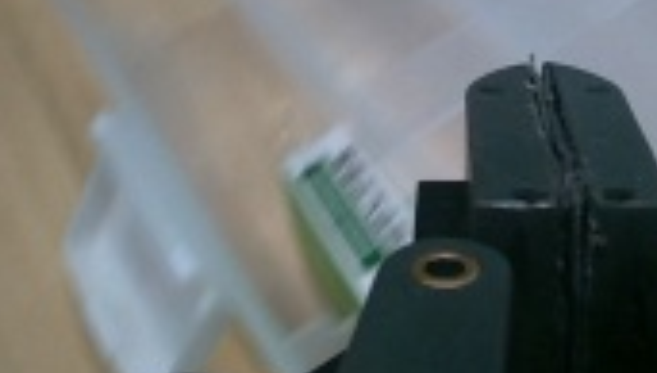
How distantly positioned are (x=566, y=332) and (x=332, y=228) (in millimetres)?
138

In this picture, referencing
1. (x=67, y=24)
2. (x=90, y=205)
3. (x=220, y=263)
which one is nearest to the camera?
(x=220, y=263)

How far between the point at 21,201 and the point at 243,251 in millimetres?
95

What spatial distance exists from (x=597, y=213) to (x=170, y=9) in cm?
36.0

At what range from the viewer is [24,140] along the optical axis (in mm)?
375

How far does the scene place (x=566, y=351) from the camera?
83mm

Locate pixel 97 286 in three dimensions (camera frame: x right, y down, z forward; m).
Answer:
(-0.066, 0.028, 0.265)

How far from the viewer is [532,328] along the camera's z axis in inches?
3.25

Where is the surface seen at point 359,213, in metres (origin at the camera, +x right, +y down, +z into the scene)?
(0.009, 0.007, 0.218)

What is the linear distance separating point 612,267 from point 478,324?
0.020m

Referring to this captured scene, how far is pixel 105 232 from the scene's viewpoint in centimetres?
26.7

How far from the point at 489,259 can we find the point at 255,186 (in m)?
0.274

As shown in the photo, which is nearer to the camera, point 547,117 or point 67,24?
point 547,117

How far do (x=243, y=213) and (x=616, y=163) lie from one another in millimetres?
261

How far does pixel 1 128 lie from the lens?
0.381 meters

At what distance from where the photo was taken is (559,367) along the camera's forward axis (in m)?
0.084

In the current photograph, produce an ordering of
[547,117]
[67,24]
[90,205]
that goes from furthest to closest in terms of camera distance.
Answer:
[67,24]
[90,205]
[547,117]

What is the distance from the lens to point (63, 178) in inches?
14.21

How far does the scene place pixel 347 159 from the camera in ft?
0.742

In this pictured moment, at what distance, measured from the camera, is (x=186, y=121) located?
370 mm

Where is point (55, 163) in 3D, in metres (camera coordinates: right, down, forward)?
(-0.109, -0.011, 0.366)

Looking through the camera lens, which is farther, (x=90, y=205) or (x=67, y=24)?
(x=67, y=24)

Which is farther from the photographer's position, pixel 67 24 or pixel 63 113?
pixel 67 24
